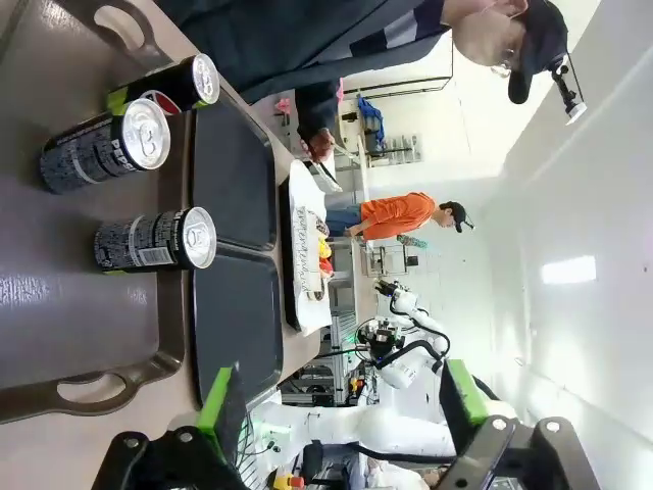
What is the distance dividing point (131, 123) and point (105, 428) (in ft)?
0.923

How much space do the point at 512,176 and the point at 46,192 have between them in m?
3.527

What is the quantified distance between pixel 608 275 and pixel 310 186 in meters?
1.833

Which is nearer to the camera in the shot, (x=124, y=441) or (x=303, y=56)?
(x=124, y=441)

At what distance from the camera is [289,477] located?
1013mm

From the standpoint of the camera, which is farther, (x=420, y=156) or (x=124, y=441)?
(x=420, y=156)

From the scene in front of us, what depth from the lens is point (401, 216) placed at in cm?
263.6

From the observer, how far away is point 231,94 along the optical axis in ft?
2.051

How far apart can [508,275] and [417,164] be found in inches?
55.89

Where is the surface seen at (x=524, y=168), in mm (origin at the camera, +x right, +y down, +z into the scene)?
(1709, -700, 2817)

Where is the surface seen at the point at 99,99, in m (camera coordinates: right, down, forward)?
(-0.240, -0.159, 0.317)

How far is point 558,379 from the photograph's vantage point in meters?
2.247

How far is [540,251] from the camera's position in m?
2.641

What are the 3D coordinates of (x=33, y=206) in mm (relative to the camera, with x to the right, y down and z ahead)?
(-245, -36, 238)

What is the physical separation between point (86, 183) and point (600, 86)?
236.8 cm

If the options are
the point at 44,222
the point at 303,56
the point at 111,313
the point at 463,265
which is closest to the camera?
the point at 44,222

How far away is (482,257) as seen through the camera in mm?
3799

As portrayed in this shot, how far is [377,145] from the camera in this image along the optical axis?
3.421 m

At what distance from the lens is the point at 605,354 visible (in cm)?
168.6

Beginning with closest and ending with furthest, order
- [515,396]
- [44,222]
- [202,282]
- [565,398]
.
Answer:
1. [44,222]
2. [202,282]
3. [565,398]
4. [515,396]

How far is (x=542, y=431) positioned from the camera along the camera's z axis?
0.076 metres

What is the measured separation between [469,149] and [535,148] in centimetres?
87.1

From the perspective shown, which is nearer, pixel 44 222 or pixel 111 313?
pixel 44 222
